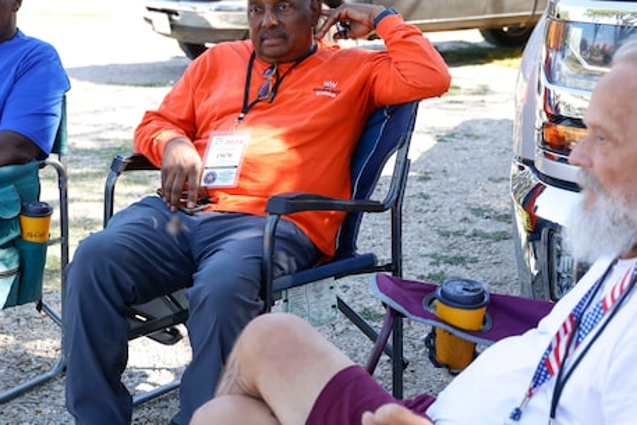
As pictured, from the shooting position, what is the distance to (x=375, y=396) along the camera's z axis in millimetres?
2250

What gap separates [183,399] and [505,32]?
34.6 feet

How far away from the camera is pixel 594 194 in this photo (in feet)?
6.90

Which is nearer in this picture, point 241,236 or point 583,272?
point 583,272

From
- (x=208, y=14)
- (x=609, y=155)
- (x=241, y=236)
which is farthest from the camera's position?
(x=208, y=14)

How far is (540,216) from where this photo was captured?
316 centimetres

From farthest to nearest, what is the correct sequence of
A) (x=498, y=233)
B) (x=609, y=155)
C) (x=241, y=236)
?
(x=498, y=233) > (x=241, y=236) > (x=609, y=155)

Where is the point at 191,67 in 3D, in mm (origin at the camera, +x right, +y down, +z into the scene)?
(-477, -545, 4148)

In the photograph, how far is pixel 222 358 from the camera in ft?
10.4

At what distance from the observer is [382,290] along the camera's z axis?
307 centimetres

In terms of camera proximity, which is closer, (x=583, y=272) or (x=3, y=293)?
(x=583, y=272)

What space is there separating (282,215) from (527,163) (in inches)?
30.4

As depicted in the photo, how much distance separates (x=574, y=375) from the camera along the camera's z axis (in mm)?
1996

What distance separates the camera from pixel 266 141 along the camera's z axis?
379cm

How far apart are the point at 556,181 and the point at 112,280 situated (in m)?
1.35

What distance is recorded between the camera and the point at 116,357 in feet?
11.0

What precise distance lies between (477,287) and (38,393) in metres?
1.90

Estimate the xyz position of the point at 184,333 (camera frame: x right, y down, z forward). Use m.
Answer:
(-0.57, 0.52, 4.71)

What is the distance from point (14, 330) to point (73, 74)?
6.99 metres

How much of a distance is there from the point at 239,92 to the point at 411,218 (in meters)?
2.63

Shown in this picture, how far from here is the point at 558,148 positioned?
3211 mm

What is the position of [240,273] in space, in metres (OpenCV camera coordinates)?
(-0.23, 0.18, 3.24)
